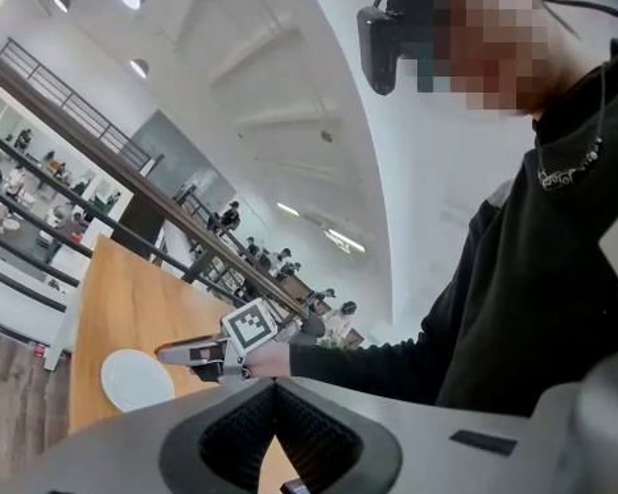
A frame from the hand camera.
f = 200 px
> Which is farther out, pixel (x=314, y=328) or pixel (x=115, y=289)?
Pixel (x=314, y=328)
> Which is farther out, pixel (x=437, y=209) or pixel (x=130, y=136)?
Pixel (x=130, y=136)
> Which is farther out, pixel (x=277, y=202) or pixel (x=238, y=148)?
Pixel (x=277, y=202)
